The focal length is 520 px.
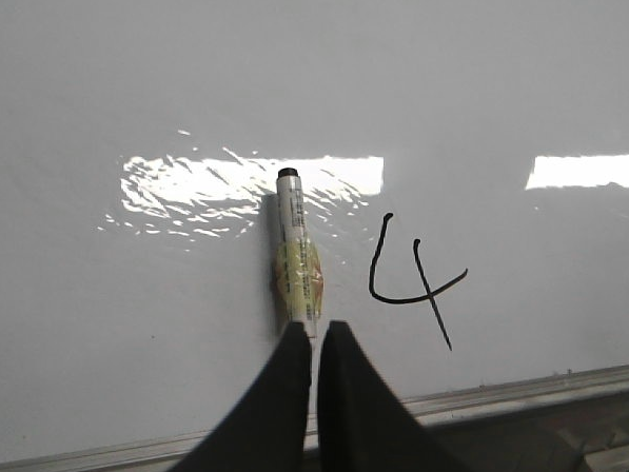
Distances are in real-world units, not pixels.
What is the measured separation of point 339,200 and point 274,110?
0.078 m

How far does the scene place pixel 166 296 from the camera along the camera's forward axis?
0.300 metres

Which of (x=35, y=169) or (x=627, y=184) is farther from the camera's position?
(x=627, y=184)

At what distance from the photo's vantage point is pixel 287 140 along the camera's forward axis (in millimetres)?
355

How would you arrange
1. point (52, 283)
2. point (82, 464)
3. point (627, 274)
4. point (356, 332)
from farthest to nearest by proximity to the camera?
point (627, 274)
point (356, 332)
point (52, 283)
point (82, 464)

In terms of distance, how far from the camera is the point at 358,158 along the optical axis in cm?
37.1

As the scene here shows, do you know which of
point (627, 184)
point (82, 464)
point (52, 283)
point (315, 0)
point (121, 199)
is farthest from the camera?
point (627, 184)

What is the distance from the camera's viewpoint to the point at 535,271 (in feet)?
1.304

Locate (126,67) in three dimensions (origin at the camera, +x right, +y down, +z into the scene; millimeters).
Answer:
(-120, -107, 330)

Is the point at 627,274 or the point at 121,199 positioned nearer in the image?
the point at 121,199

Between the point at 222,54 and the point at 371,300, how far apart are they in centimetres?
19.7

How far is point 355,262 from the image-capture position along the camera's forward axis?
0.346m

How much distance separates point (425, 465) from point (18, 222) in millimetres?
272

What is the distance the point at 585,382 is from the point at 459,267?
12.0cm

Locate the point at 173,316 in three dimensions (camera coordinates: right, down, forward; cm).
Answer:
(-8.0, 4.5, 29.8)

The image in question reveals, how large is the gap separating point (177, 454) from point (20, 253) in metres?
0.134

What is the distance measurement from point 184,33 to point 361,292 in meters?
0.212

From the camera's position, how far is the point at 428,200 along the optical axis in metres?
0.382

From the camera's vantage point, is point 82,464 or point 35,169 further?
point 35,169

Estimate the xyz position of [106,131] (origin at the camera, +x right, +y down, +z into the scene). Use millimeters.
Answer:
(-126, -64, 315)

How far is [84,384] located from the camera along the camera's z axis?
10.77 inches

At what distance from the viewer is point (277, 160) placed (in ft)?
1.143

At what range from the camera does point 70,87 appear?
31.5 cm
